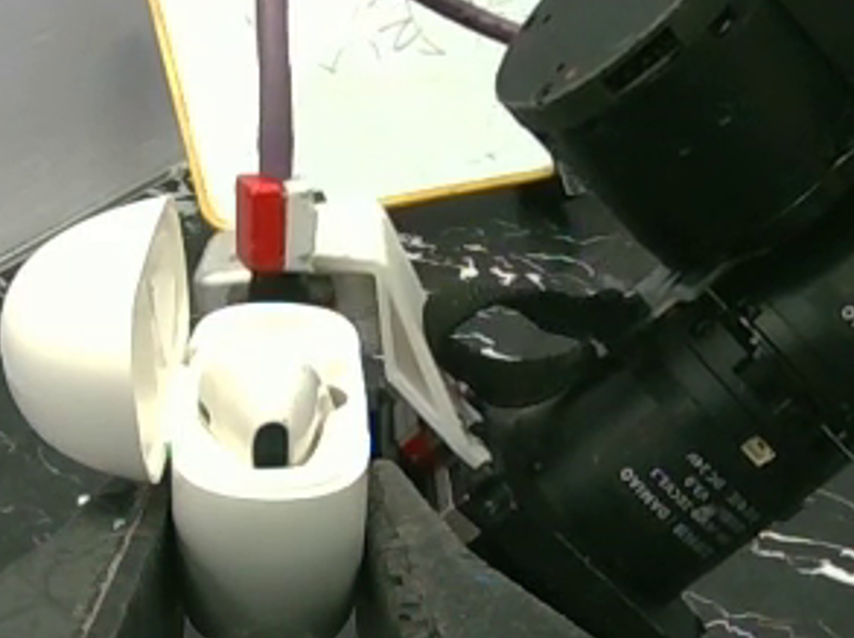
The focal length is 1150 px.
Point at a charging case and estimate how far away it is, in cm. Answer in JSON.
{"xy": [109, 365], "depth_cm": 11.1}
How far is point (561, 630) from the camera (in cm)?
8.9
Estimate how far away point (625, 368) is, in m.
0.25
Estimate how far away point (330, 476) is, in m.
0.11
